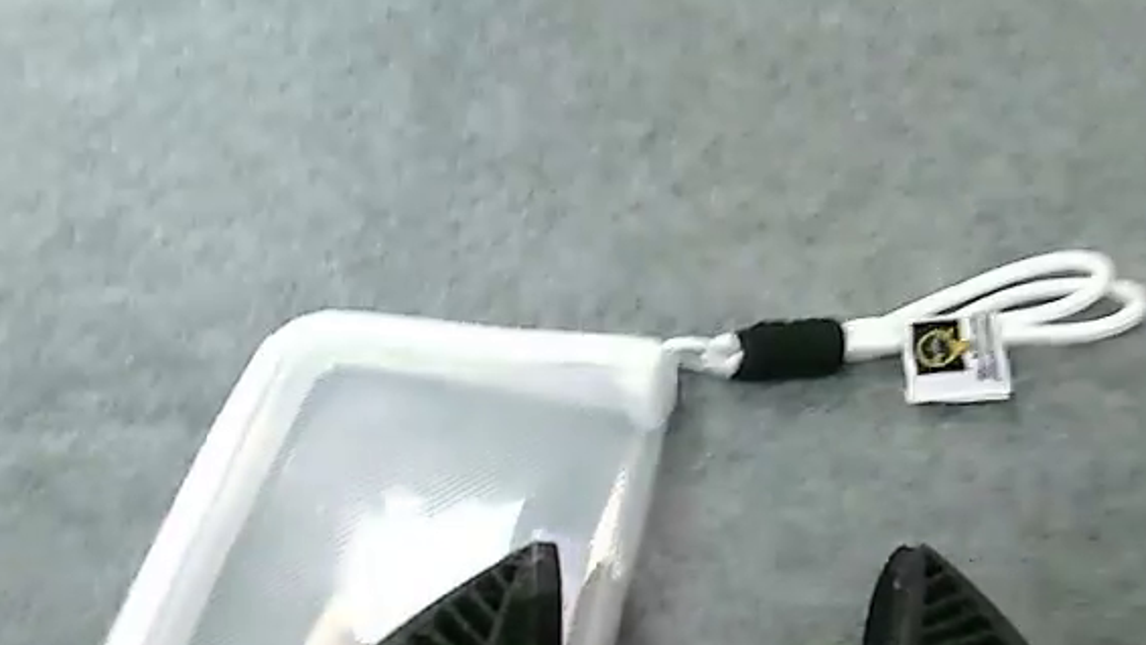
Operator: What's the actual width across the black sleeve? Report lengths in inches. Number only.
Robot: 0.7
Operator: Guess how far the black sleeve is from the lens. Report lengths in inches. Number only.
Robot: 10.2
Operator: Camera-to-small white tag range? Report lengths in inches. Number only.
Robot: 10.2
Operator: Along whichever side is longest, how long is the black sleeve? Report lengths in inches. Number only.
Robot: 1.1
